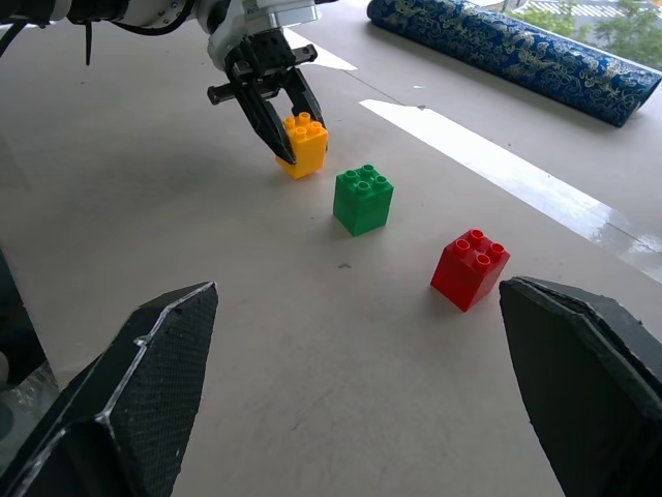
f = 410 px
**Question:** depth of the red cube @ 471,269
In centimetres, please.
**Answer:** About 25.2 centimetres.

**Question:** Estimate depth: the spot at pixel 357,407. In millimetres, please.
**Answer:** About 219 millimetres.

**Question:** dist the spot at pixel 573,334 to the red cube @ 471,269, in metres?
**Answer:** About 0.189 metres.

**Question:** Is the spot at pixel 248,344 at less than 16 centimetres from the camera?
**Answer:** No.

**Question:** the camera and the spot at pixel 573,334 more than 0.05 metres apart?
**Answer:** Yes.

